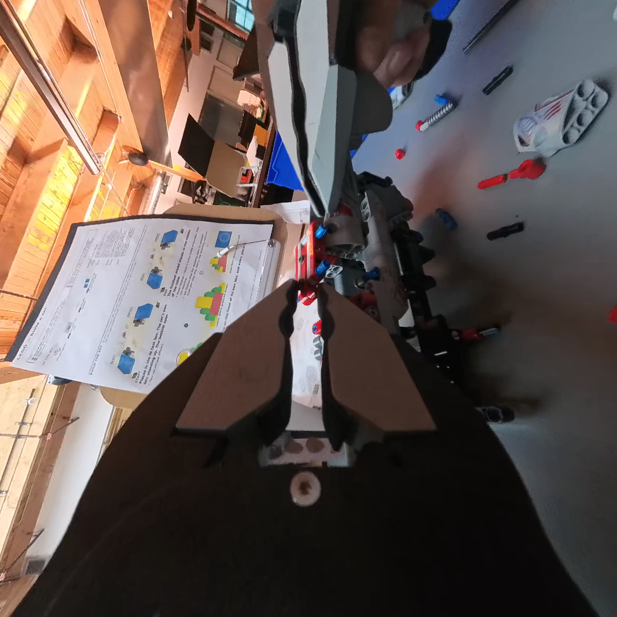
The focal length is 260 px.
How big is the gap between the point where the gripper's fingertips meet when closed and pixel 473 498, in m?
0.118

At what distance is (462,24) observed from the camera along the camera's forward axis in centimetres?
22.0

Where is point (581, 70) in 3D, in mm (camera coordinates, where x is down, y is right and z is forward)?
(-117, 134, 127)

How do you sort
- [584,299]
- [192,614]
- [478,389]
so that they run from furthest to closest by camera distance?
[478,389] > [584,299] > [192,614]

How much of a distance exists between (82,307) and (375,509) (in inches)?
22.06

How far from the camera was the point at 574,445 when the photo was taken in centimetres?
9.8

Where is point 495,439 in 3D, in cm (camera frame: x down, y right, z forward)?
(3.1, 4.5, 6.2)

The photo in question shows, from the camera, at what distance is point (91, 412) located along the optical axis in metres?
4.915

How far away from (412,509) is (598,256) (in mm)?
129

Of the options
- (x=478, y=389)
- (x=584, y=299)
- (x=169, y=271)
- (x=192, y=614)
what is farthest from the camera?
(x=169, y=271)

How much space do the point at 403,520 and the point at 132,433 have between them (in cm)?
6.2

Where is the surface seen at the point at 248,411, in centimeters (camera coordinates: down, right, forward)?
(2.7, -1.6, 6.8)

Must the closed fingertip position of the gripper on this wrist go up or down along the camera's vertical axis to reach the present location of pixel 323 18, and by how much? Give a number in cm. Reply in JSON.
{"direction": "up", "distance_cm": 11.4}

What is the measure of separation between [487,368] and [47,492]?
23.765 ft

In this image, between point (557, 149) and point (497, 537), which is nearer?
point (497, 537)

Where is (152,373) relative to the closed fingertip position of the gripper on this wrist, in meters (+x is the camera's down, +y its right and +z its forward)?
(0.108, -0.224, 0.218)

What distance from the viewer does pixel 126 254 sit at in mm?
446

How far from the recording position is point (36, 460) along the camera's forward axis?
14.461 feet

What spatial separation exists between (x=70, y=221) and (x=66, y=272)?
5580mm

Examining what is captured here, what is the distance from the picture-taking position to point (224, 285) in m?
0.400

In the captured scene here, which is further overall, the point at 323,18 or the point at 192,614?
the point at 323,18

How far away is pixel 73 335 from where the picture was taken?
42.3 cm

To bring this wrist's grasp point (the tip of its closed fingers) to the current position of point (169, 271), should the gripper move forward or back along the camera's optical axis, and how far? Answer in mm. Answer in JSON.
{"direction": "forward", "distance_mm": 266}

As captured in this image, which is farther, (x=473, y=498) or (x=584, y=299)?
(x=584, y=299)

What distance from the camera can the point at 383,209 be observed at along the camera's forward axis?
15.8cm

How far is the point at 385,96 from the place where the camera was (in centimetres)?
14.8

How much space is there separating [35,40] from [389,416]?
5426mm
